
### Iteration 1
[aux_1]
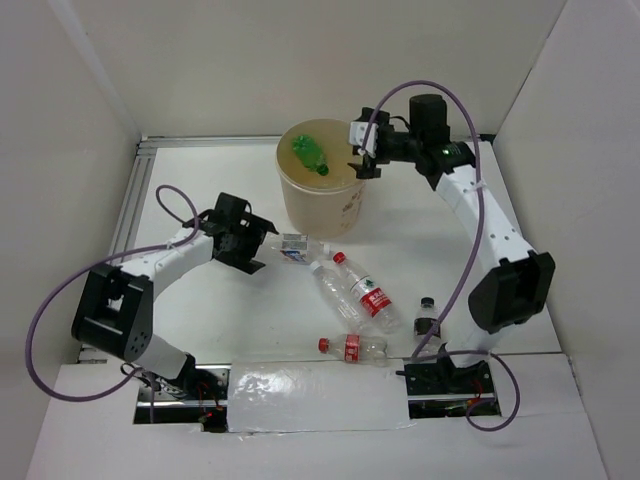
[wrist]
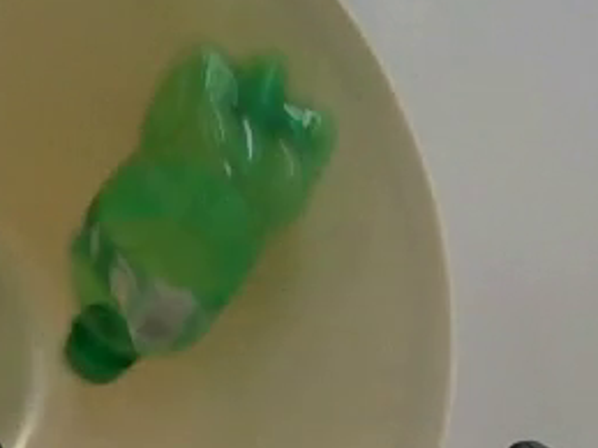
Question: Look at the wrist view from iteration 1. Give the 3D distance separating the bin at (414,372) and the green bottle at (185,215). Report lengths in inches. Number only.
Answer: 3.8

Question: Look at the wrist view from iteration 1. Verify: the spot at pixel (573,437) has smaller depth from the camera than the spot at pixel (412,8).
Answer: Yes


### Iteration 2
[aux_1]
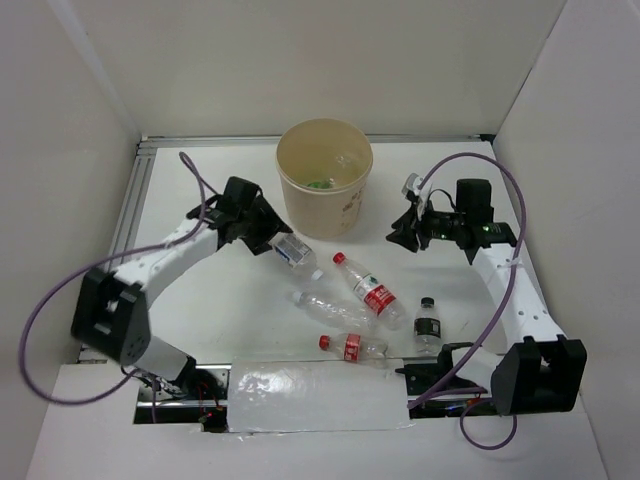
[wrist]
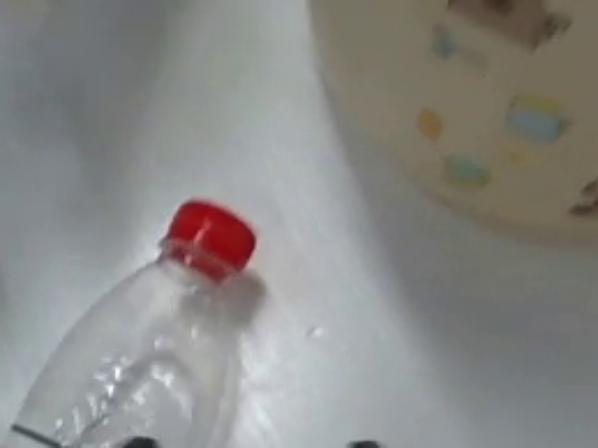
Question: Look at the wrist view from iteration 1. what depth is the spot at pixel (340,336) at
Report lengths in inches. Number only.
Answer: 13.3

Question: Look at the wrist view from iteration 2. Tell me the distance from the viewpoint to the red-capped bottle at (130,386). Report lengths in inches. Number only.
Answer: 12.3

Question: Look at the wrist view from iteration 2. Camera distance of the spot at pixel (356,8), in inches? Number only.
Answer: 11.8

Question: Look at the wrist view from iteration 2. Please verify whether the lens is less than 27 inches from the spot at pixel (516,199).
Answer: Yes

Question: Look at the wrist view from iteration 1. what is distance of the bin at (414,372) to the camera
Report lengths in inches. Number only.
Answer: 12.4

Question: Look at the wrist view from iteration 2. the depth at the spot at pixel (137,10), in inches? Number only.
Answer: 16.1

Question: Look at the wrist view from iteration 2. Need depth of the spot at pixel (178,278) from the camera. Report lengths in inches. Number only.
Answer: 13.0

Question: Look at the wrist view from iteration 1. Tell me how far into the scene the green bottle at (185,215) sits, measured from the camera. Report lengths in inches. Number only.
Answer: 12.6

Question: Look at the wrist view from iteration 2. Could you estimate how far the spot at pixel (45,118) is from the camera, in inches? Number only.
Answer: 15.3

